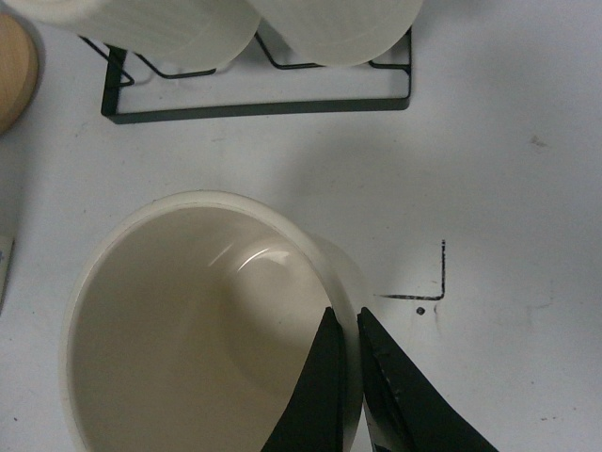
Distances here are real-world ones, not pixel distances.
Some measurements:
As the crow flies, pixel <127, 81> to pixel <74, 306> is 231 mm.
Pixel <267, 299> is at a depth of 184 mm.
Measured from the camera, pixel <74, 306> is 111 mm away.
Between pixel <545, 145> and pixel <127, 81>, the more distant from the lens is pixel <127, 81>.
The distance from the camera to pixel <308, 254> is 100 mm.
Pixel <51, 406> has a depth from the camera of 261 mm.
From pixel <308, 254> to pixel <197, 129> it is 207 mm.
